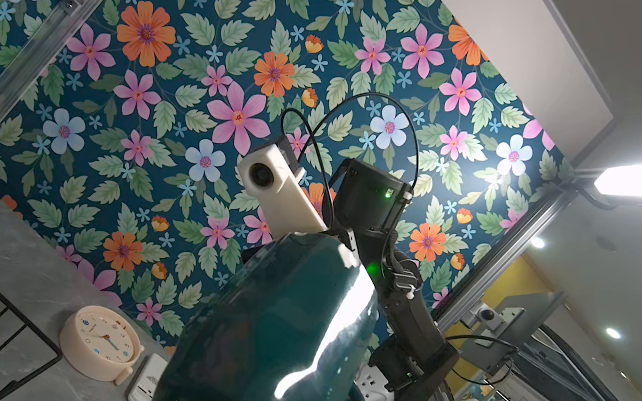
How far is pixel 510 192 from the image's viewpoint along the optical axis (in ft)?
2.80

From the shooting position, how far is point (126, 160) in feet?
2.35

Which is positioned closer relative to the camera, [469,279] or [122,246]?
[122,246]

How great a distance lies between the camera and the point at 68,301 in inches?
21.81

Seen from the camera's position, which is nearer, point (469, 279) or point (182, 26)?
point (182, 26)

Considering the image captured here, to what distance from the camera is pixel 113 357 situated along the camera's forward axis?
49.6 centimetres

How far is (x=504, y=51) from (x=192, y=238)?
88.4cm

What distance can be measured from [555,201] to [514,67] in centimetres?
33.8

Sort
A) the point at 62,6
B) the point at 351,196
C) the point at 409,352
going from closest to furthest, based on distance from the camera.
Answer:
the point at 351,196 → the point at 409,352 → the point at 62,6

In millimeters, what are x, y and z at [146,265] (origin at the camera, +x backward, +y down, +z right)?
(-729, 141, -406)

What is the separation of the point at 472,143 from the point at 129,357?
0.83 metres

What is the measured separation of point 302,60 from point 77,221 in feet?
1.97

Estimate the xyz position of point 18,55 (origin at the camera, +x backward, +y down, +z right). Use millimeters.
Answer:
(-652, -270, -607)

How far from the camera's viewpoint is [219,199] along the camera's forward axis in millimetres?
753

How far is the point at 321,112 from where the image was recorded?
2.567ft

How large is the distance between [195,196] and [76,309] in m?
0.31

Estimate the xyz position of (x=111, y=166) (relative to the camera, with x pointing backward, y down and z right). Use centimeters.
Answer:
(-71.2, -6.8, -46.4)

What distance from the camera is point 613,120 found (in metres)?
1.02

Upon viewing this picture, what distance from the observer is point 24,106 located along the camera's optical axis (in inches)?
26.76

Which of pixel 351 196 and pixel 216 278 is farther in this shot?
pixel 216 278

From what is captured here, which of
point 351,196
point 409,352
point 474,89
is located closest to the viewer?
point 351,196

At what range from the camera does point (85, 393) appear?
43.8 centimetres

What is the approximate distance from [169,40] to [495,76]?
2.379ft
